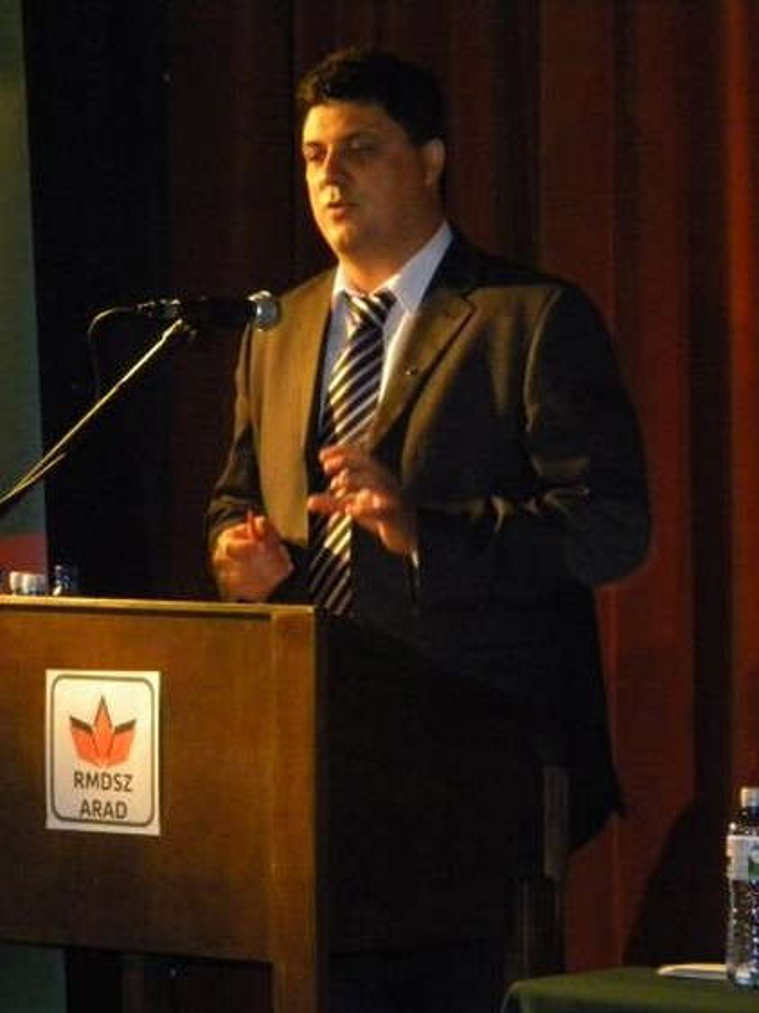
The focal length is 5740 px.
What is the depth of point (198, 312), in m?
7.42
